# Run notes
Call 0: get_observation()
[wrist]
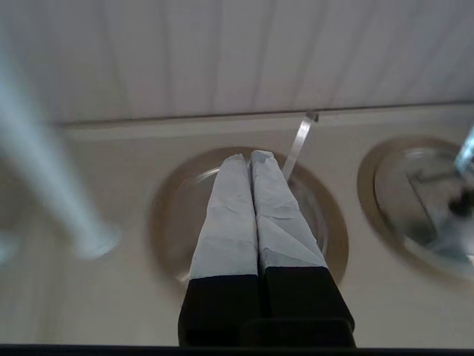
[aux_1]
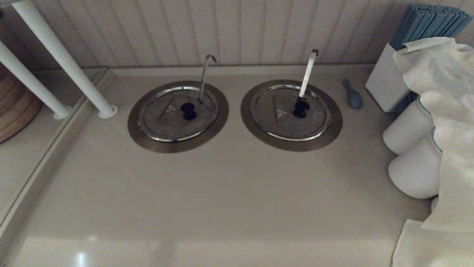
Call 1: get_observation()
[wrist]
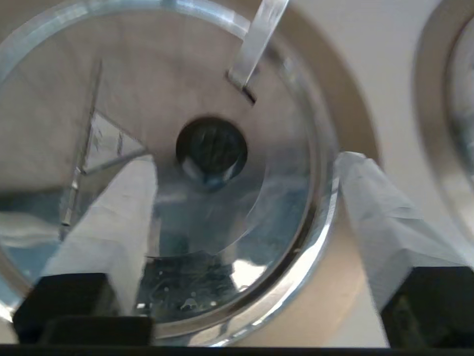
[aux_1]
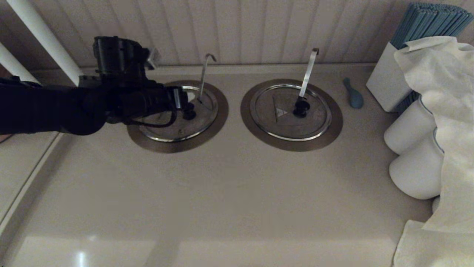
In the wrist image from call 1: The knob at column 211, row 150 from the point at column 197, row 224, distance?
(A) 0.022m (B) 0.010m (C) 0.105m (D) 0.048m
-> D
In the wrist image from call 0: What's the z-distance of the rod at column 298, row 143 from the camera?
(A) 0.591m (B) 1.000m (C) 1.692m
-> A
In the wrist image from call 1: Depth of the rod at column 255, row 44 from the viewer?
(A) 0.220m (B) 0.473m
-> A
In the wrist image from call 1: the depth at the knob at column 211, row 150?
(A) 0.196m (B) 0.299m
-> A
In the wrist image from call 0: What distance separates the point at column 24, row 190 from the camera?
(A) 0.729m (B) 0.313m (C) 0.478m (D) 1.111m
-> C
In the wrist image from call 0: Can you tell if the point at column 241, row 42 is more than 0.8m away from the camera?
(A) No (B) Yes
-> A
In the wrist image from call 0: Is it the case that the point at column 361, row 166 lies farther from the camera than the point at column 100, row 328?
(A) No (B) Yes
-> B
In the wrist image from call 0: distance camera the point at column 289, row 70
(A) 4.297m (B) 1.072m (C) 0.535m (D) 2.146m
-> C
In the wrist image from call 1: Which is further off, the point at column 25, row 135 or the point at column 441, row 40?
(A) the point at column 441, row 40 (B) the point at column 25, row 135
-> A
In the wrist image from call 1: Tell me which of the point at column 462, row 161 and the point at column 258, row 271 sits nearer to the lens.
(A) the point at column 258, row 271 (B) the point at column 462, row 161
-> A
